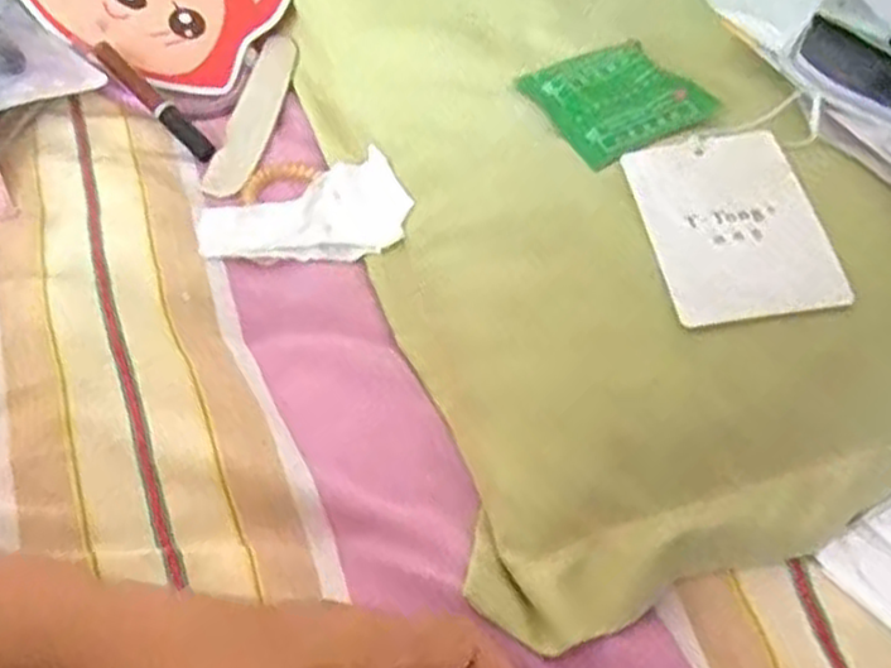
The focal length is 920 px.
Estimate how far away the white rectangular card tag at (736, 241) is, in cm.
37.8
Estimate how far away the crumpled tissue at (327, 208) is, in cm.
46.6
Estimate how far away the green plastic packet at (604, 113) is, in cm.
43.8
